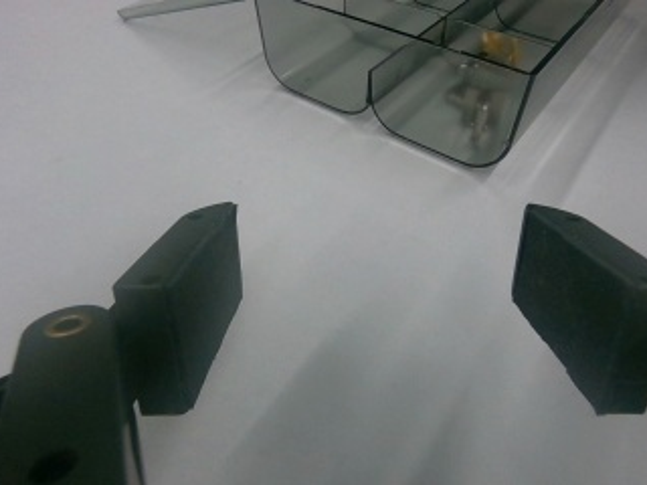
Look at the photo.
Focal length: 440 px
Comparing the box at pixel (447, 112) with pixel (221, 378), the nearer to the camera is pixel (221, 378).
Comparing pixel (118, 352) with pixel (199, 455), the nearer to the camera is pixel (118, 352).
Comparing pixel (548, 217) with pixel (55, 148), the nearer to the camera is pixel (548, 217).
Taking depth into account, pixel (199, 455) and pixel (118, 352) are 54mm apart.
